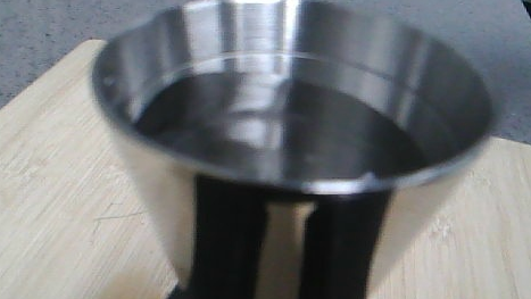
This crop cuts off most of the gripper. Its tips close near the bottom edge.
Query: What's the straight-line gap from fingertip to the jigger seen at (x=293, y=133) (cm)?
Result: 4 cm
